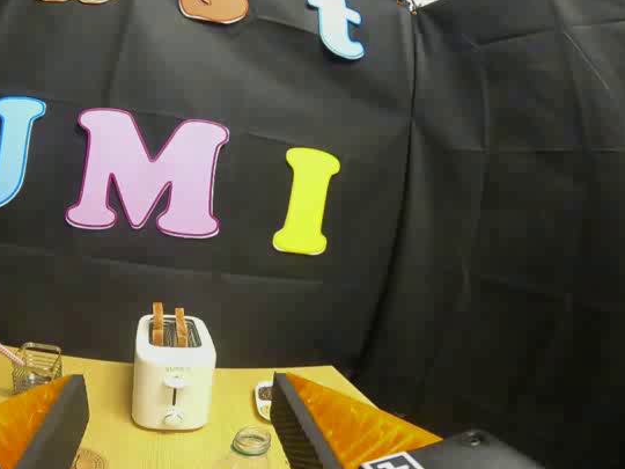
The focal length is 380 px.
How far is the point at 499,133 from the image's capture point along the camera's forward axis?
3.292 feet

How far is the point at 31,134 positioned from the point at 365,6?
1123 millimetres

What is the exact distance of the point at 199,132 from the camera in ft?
2.685

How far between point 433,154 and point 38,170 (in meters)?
1.095

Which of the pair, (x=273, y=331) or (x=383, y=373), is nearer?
(x=273, y=331)

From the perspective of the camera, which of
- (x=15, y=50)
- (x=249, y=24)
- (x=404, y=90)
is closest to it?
(x=15, y=50)

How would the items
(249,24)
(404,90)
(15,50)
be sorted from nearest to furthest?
(15,50) → (249,24) → (404,90)

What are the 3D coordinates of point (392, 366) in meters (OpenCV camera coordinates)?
(0.280, 0.461, 1.117)

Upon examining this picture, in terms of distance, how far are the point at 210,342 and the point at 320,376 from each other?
0.365 metres

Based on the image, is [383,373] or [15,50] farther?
[383,373]

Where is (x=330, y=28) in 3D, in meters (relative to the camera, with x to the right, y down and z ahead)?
(0.107, -0.693, 0.991)

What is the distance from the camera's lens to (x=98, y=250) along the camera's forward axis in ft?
2.373

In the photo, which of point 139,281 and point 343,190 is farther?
point 343,190

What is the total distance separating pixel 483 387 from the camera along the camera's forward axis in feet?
3.016

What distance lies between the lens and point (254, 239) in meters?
0.900

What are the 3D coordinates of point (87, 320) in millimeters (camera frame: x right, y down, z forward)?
(-489, 231, 721)

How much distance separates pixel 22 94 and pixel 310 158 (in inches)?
28.81

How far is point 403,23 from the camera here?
1.143 m

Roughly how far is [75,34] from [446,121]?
108.4cm

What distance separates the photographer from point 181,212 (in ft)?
2.650

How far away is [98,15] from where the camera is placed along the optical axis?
675 millimetres

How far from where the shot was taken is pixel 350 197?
103.1 cm

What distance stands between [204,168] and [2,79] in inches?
21.75
